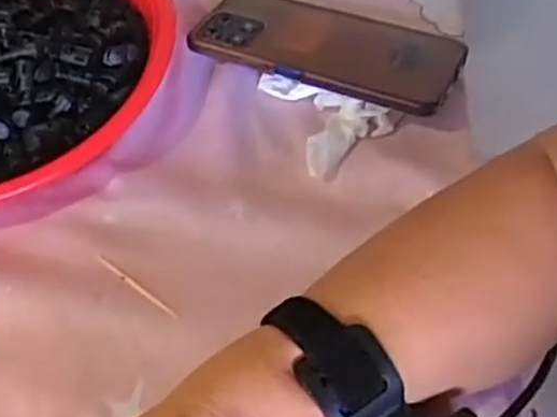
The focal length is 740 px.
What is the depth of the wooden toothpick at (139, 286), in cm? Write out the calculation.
Opposite edges: (98, 258), (176, 317)
Physical size ≈ 5.2 cm
Size in pixels = √((176 - 98)² + (317 - 258)²) = 98 px
Distance = focal length · physical size / size in pixels = 740 · 5.2 / 98 = 39.3 cm
